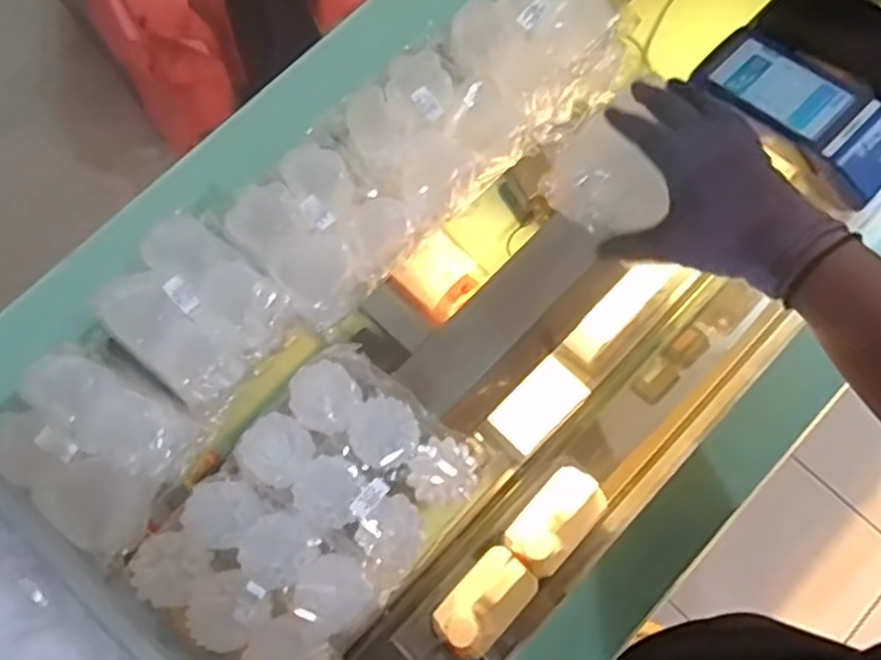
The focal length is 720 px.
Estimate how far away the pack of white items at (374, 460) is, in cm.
59.1
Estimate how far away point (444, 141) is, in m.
0.619
